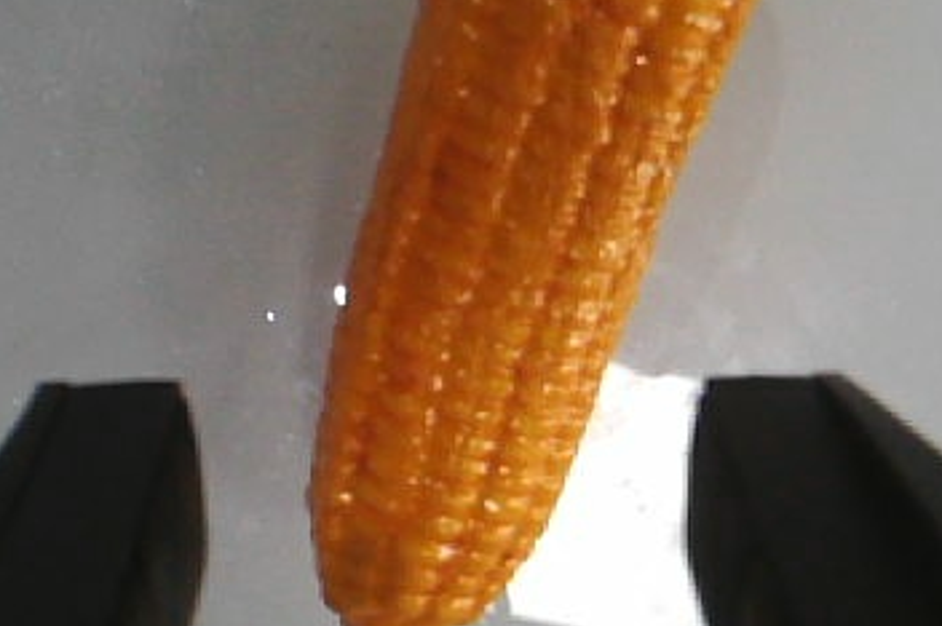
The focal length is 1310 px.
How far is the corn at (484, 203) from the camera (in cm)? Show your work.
Real size ≈ 3.9 cm
Opposite edges: (381, 162), (644, 267)
Size in the image = sqrt((644 - 381)^2 + (267 - 162)^2) = 283 px
Depth = focal length * real size / size in the image = 1310 * 3.9 / 283 = 18.1 cm
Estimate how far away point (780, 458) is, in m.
0.100
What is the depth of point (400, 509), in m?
0.183
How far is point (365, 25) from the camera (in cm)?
21.5
